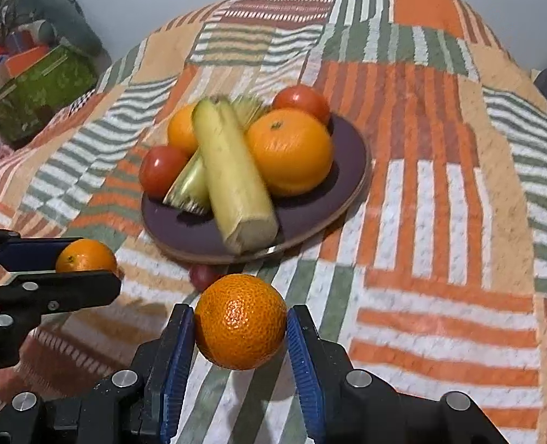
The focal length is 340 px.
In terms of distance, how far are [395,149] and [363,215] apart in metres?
0.079

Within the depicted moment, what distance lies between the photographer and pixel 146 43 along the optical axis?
1.697 ft

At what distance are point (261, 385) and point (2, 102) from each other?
167.8cm

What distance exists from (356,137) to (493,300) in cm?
16.0

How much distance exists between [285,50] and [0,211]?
44.8cm

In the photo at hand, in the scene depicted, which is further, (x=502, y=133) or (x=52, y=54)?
(x=52, y=54)

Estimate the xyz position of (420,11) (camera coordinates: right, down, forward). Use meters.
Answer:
(0.243, -0.335, 0.425)

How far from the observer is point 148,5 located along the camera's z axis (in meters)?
1.163

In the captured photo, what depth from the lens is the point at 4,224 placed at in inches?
12.96

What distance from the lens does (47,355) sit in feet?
0.620

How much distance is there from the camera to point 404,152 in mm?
255

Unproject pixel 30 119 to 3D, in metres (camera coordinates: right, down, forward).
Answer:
(-1.081, -0.484, 1.182)

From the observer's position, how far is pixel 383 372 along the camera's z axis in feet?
0.494

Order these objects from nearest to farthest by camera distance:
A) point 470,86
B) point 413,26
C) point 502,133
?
1. point 502,133
2. point 470,86
3. point 413,26

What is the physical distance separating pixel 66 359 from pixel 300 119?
9.20 inches

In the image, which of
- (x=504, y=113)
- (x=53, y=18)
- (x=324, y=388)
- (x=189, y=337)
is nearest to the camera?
(x=324, y=388)

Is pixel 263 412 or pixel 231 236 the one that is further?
pixel 231 236

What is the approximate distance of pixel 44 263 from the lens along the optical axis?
15.1 centimetres

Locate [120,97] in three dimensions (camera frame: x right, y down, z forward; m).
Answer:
(-0.241, -0.204, 0.478)

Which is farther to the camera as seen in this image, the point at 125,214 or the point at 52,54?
the point at 52,54

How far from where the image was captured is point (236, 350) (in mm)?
109

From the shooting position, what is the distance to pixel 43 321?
0.210 meters

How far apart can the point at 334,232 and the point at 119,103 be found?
42.2cm
